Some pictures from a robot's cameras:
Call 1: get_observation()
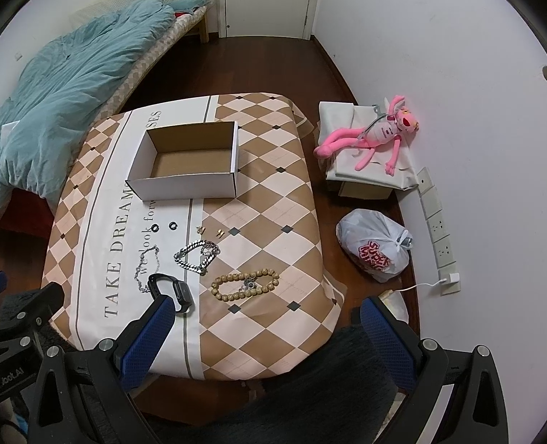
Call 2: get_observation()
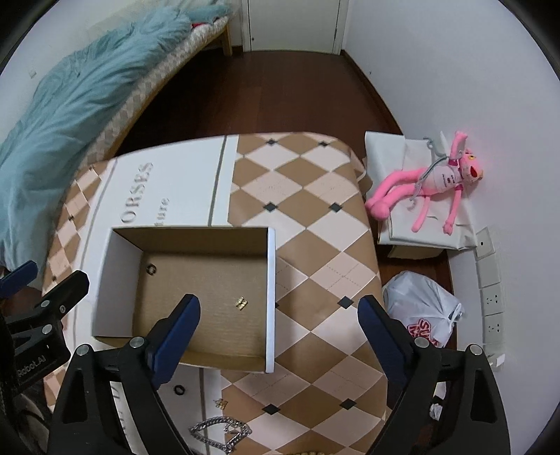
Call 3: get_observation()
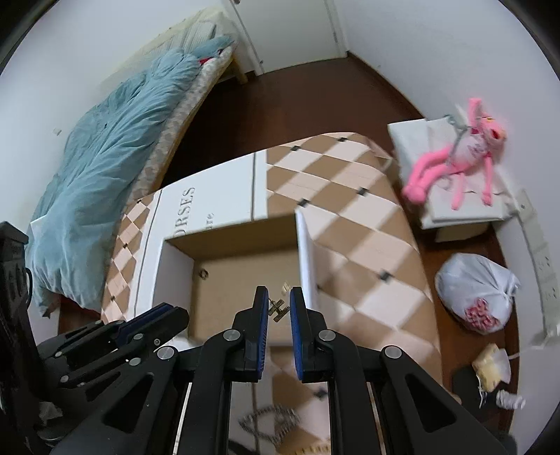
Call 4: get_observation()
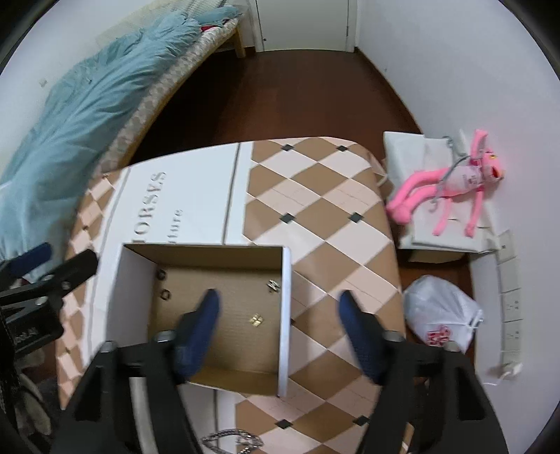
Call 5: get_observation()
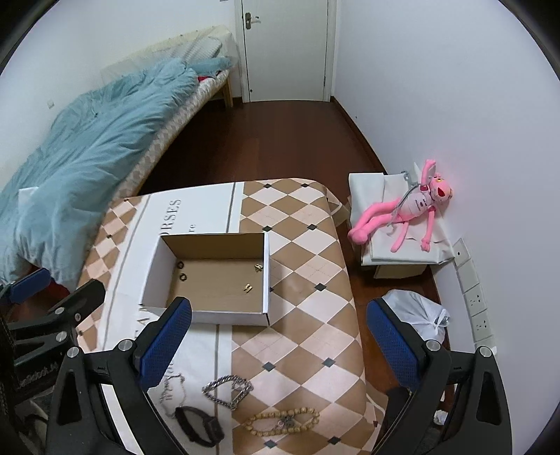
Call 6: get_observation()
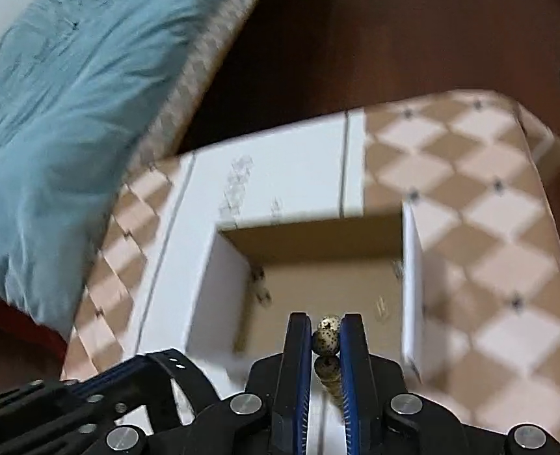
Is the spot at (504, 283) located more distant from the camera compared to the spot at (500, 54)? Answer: No.
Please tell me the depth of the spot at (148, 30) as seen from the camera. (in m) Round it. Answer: 0.70 m.
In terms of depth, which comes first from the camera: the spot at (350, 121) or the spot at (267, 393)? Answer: The spot at (267, 393).
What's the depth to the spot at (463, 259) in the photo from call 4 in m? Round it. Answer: 0.58 m.
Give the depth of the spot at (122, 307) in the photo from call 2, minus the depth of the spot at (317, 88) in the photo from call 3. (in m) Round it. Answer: -1.07 m.
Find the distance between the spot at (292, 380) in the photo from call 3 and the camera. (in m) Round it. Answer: 0.19 m.
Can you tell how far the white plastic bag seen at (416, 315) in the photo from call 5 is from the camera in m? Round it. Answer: 0.55 m.
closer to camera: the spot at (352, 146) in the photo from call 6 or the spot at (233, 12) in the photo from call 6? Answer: The spot at (352, 146) in the photo from call 6.
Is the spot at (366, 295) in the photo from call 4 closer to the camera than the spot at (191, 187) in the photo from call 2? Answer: Yes.
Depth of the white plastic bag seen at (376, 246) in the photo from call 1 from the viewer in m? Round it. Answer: 0.64 m.
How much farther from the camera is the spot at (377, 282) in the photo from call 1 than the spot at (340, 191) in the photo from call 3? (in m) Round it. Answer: 0.48 m.
